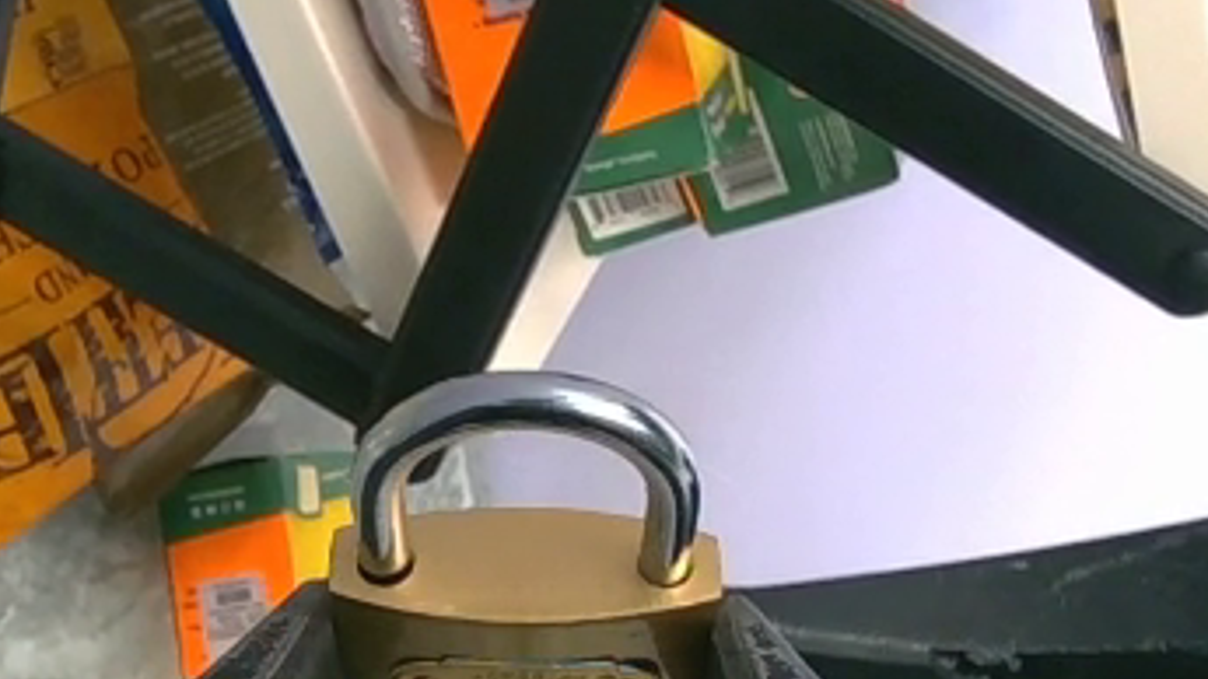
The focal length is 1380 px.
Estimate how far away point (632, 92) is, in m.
0.35
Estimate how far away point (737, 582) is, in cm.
89.2
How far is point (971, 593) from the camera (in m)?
0.19
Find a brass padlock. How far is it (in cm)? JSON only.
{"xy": [537, 635], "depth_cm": 12.1}
